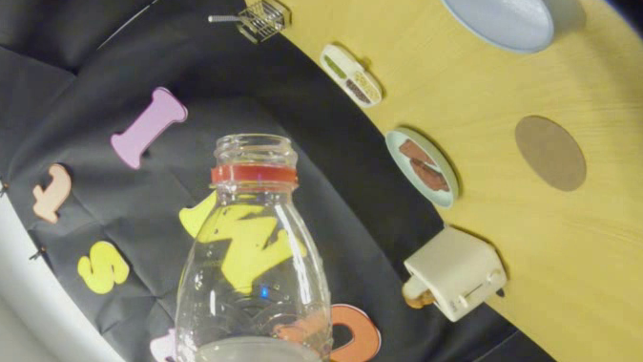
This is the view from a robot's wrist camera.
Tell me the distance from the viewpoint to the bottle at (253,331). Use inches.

The camera is separated from the bottle at (253,331) by 3.3 in.

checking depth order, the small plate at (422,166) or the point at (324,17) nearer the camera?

Weighing the small plate at (422,166) against the point at (324,17) for camera distance, the nearer is the point at (324,17).

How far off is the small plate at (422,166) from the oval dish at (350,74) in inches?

Straight-line distance, the oval dish at (350,74) to the small plate at (422,166): 9.5 in.

